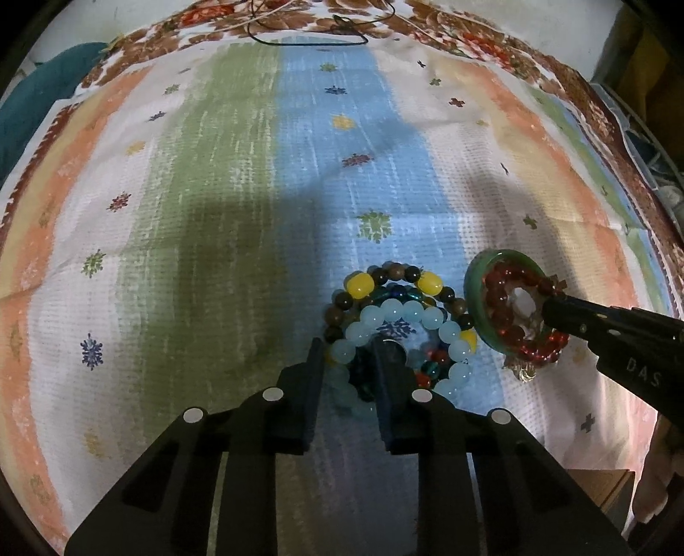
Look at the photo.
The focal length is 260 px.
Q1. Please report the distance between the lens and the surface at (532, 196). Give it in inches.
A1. 7.5

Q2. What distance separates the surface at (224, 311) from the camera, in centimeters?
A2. 12.5

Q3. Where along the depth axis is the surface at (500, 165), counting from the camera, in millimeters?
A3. 195

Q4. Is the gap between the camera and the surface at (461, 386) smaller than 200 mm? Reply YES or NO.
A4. YES.

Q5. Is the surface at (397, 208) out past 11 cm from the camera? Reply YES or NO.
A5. YES.

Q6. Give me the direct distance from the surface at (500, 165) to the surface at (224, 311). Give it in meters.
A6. 0.248

